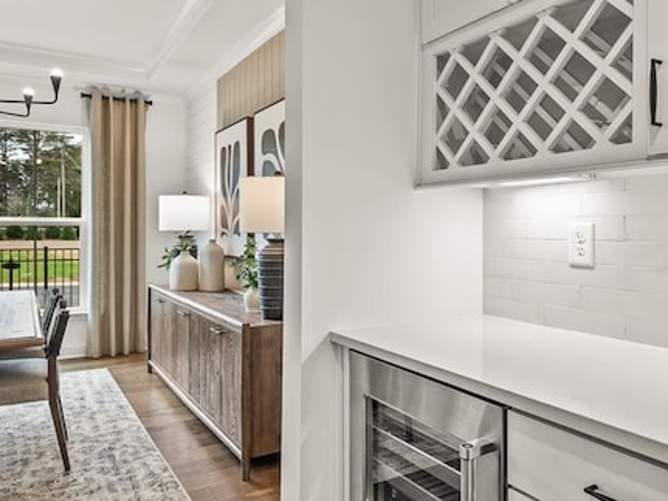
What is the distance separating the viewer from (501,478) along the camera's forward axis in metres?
1.15

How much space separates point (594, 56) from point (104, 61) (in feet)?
14.8

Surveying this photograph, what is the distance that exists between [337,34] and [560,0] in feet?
2.11

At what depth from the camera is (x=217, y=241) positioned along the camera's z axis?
492 centimetres

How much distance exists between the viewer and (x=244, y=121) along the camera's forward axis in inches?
166

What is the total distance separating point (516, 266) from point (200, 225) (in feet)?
11.7

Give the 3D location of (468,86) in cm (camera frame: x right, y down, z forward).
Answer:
(38, -47, 161)

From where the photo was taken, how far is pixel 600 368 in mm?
1244

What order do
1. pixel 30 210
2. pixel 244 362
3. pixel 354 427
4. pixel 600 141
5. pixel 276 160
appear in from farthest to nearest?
pixel 30 210 > pixel 276 160 > pixel 244 362 > pixel 354 427 > pixel 600 141

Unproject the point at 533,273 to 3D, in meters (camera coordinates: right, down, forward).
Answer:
(0.64, 0.07, 1.79)

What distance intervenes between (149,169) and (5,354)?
2.76 metres

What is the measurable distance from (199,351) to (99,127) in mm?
2905

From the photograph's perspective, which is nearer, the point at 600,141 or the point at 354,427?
the point at 600,141

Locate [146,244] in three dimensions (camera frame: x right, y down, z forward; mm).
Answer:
(-1807, -61, 5642)

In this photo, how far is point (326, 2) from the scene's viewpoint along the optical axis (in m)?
1.67

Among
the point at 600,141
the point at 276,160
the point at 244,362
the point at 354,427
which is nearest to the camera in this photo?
the point at 600,141

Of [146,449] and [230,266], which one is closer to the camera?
[146,449]

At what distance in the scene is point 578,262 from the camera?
1.64 meters

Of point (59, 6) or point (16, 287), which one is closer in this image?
point (59, 6)

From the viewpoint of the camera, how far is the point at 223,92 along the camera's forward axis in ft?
15.8

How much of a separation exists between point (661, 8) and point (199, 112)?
4901 mm

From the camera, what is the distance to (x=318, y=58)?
166 cm

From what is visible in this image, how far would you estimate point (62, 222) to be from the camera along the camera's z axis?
5.51 meters
